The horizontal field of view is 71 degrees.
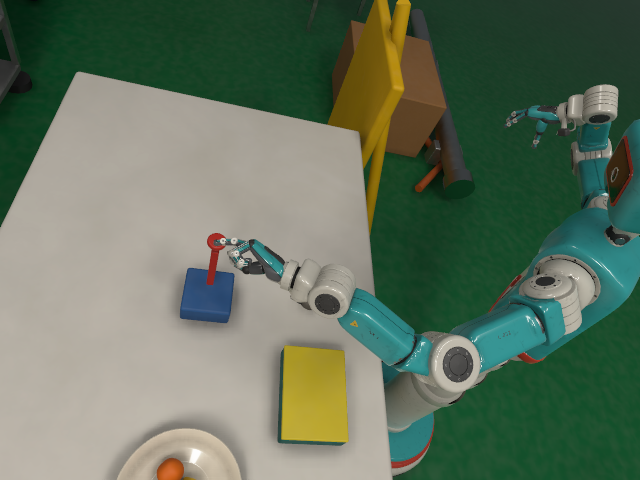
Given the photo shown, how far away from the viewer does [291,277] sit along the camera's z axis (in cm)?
61.6

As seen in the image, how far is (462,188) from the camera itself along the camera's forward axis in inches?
94.00

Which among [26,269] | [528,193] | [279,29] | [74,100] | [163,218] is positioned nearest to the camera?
[26,269]

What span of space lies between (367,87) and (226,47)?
1.61m

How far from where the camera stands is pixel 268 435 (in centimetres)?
85.0

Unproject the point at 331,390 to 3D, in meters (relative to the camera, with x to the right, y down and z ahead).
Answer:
(0.023, 0.299, 0.888)

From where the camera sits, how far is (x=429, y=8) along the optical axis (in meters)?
3.83

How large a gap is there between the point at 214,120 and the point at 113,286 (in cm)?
57.6

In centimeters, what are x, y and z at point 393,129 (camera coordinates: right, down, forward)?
(40.4, -60.7, 246.1)

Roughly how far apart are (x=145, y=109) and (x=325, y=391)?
2.918 ft

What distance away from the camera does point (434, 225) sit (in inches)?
93.57

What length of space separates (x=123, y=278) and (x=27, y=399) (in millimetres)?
274

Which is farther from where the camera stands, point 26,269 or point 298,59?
point 298,59

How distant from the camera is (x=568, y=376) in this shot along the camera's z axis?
6.786 ft

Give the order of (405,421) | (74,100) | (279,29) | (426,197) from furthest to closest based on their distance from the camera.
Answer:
(279,29) → (426,197) → (405,421) → (74,100)

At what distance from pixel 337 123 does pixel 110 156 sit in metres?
0.95

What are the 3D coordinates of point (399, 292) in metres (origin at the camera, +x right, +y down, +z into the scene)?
(0.367, 0.243, 2.068)

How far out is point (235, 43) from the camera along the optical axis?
278.5cm

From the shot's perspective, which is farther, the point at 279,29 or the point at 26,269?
the point at 279,29

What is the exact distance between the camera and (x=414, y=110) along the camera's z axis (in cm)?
235.6

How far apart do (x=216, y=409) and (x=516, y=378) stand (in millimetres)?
1584

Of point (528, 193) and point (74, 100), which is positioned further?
point (528, 193)

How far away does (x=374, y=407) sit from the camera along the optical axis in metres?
0.94
